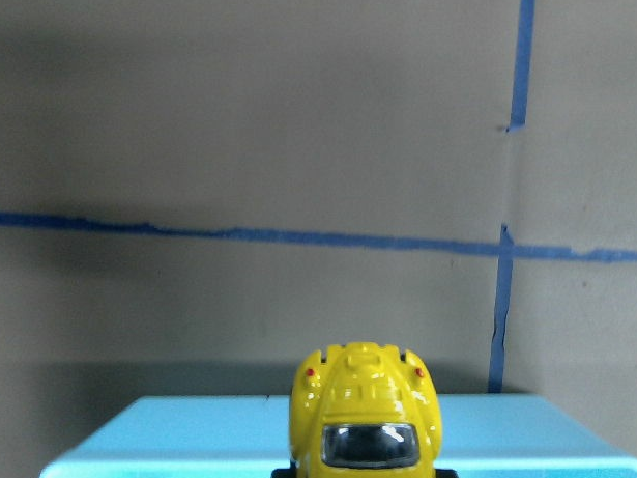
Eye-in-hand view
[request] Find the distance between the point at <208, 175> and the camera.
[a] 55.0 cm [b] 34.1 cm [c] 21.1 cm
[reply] b
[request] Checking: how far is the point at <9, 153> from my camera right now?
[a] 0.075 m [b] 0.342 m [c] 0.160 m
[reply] b
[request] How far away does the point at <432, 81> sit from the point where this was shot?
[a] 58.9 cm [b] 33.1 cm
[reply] b
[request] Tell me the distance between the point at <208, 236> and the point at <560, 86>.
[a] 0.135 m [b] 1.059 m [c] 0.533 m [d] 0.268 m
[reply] d
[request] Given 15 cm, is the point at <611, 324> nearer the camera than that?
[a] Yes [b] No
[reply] b
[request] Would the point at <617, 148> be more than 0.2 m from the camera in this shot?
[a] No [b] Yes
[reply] b
